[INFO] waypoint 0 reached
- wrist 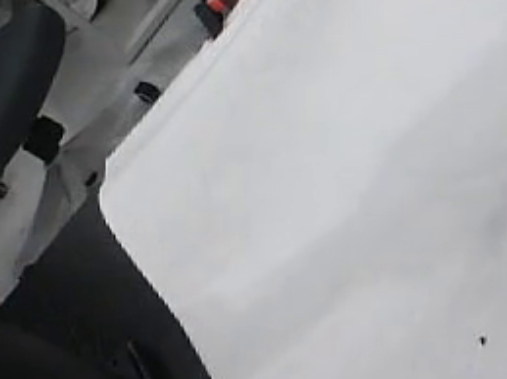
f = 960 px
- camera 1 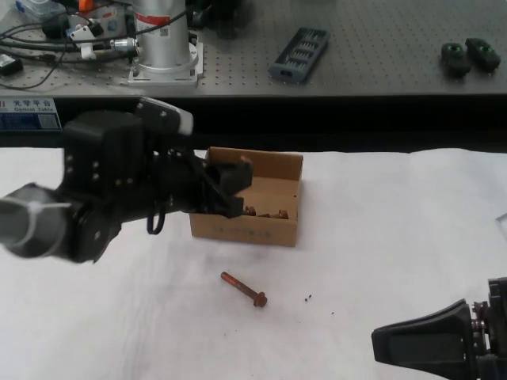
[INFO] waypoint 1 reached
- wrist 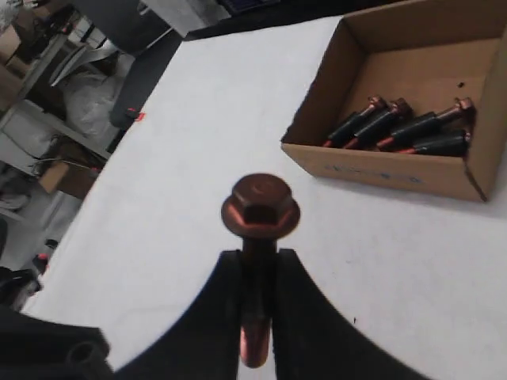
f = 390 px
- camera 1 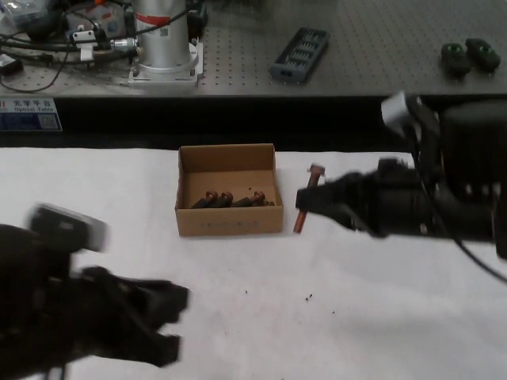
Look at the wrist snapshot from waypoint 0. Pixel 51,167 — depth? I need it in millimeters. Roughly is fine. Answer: It's 3078 mm away.
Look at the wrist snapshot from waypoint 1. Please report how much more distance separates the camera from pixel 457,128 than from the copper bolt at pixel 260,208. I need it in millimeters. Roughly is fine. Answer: About 196 mm further away.
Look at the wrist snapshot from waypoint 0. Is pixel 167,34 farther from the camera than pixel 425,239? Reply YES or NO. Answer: YES.
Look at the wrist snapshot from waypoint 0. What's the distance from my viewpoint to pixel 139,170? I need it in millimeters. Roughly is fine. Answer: Somewhere near 701 mm.
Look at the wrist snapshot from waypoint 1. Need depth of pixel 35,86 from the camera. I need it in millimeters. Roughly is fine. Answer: The camera is 2296 mm from pixel 35,86.
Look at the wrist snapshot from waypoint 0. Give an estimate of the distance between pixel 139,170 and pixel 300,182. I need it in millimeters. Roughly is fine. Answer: The distance is about 197 mm.
